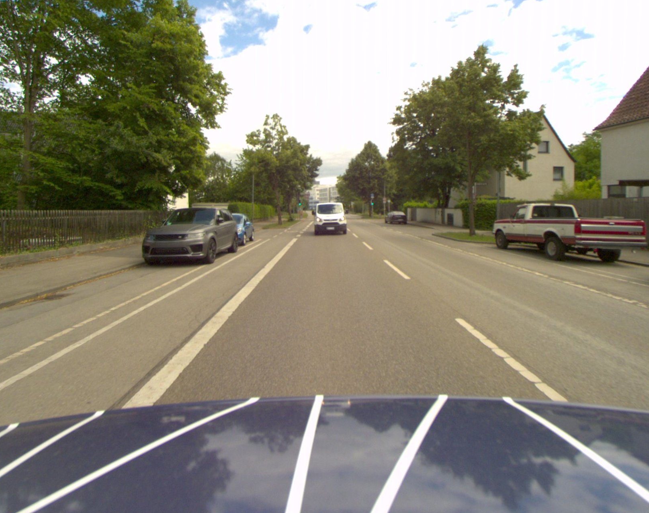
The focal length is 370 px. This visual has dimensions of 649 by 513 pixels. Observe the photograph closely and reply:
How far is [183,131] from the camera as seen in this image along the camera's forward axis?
16.7 meters

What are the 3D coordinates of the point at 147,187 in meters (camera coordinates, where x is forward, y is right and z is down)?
(16.17, -8.01, -3.15)

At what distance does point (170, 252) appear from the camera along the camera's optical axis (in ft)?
33.2

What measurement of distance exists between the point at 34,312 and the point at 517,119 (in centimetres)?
2161

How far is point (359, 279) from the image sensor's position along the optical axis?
8820 mm

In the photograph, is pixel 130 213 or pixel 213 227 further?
pixel 130 213

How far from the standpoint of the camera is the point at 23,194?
49.0 feet

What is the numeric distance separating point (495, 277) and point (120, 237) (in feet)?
44.3

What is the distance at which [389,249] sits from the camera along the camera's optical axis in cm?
1490

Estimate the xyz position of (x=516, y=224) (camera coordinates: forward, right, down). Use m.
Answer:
(13.66, 7.14, -1.21)

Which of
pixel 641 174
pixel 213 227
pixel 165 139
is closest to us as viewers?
pixel 213 227

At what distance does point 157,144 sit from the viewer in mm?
17174

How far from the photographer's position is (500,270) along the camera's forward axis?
1011 centimetres

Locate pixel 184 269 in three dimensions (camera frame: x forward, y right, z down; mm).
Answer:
(10957, -4171, 339)

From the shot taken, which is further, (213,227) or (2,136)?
(2,136)

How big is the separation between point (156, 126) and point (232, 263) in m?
9.05

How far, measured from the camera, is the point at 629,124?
62.5ft

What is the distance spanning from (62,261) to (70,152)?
9.26 m

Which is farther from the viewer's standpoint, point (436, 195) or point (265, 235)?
point (436, 195)

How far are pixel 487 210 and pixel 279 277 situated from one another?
1002 inches

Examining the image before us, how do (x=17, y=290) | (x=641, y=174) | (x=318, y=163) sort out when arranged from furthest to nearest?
(x=318, y=163)
(x=641, y=174)
(x=17, y=290)

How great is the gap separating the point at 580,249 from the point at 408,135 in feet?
93.1

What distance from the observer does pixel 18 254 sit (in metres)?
9.70
